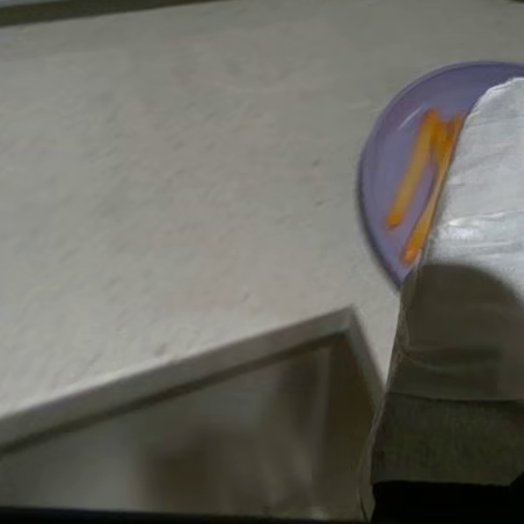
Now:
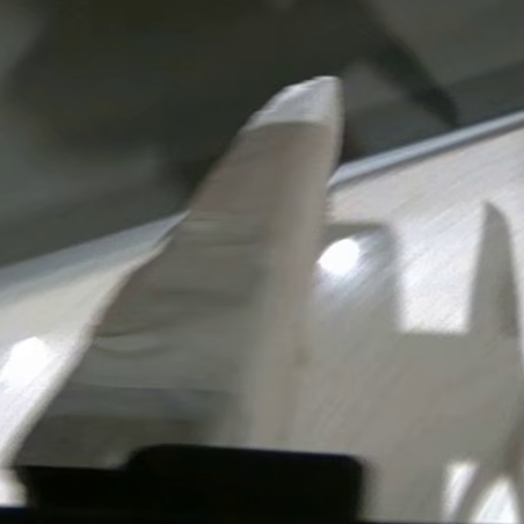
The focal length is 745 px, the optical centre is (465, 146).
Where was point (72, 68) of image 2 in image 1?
out of view
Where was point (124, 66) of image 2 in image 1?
out of view
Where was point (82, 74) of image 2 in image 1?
out of view
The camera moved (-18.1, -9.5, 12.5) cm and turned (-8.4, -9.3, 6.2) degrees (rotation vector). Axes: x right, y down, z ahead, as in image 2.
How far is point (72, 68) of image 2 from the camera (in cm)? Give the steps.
Match in image 1: out of view, so can't triangulate
Estimated depth ≈ 18.8 cm
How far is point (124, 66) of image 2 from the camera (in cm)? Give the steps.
Match in image 1: out of view, so can't triangulate
Estimated depth ≈ 19.4 cm
